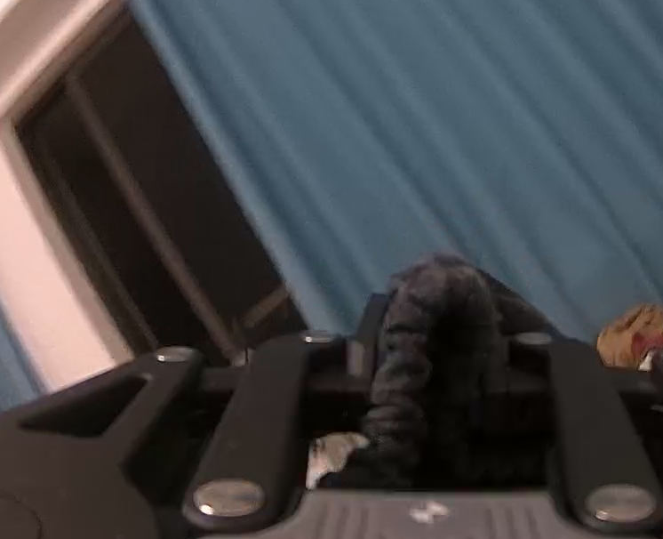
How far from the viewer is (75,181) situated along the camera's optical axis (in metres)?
2.188

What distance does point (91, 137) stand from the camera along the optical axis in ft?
7.016

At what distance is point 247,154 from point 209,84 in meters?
0.225

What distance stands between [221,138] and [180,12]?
0.407 metres

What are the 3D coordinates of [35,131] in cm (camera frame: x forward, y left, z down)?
(223.2, 110.0, -45.9)

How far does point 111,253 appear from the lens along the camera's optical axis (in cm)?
216.6

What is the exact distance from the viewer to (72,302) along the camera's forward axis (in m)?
2.114

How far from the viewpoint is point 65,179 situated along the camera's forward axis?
2203 mm

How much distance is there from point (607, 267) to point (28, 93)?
6.405 ft

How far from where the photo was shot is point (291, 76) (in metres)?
1.685

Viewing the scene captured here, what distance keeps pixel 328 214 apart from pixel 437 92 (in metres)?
0.412

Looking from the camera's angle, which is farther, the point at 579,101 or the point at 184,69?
the point at 184,69

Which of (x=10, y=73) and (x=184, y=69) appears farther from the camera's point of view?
(x=10, y=73)

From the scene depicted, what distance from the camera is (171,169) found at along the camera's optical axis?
2.034 metres

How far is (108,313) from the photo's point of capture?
2.139 meters

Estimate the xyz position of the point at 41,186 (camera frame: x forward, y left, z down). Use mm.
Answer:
(2202, 1045, -257)

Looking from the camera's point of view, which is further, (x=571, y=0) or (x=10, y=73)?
(x=10, y=73)
